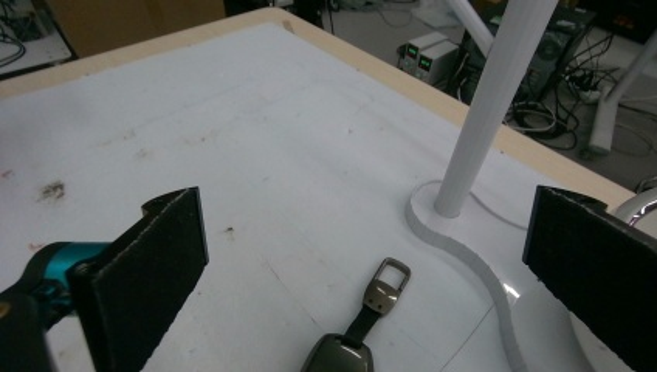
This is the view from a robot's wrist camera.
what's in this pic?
A dark key fob with a metal clip lies on a white tabletop between two black gripper jaws, near a white pole.
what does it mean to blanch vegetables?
Boil briefly, then chill in ice water
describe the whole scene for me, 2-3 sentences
The view looks down between two black gripper jaws at a white work surface with a light wood-coloured edge and a few dark smudges. A dark fob with a metal clip is at the bottom centre, and a white pole with a curved base stands to the right. Cables and electronic equipment are visible in the background beyond the table.
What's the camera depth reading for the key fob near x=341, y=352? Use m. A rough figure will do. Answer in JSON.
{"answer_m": 0.19}
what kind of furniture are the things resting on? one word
Table
